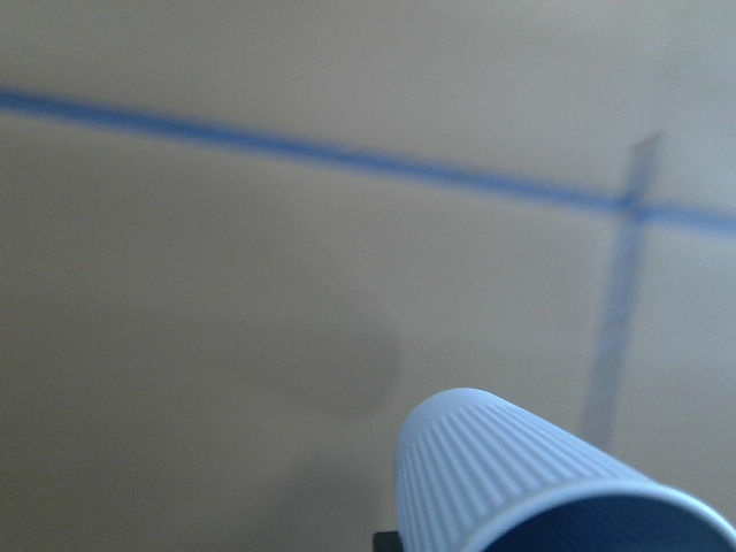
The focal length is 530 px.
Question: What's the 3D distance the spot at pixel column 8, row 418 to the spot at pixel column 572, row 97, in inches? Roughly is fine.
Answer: 13 inches

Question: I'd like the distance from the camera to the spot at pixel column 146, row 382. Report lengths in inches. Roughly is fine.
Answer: 10 inches

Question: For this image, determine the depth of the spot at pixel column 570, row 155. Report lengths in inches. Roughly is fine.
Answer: 12 inches

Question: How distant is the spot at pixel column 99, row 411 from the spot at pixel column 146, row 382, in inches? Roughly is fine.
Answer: 1 inch

